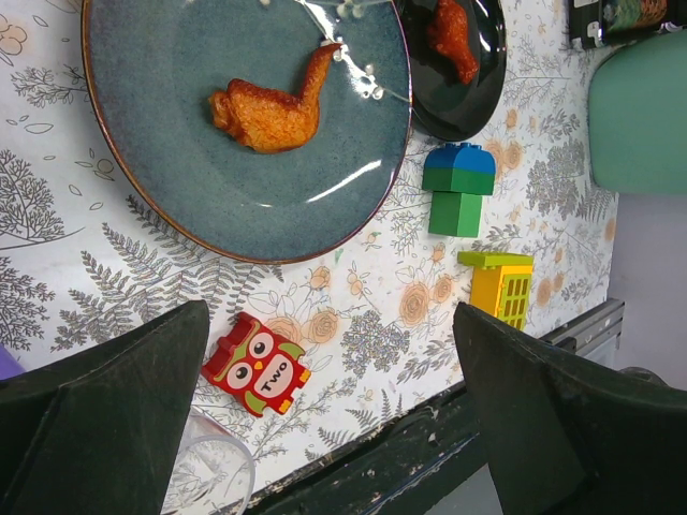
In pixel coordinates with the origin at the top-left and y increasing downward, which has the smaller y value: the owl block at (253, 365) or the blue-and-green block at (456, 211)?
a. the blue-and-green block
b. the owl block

a.

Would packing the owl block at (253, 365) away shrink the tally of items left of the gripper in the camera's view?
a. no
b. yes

b.

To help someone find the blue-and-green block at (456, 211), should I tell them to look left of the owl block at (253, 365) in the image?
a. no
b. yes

a.

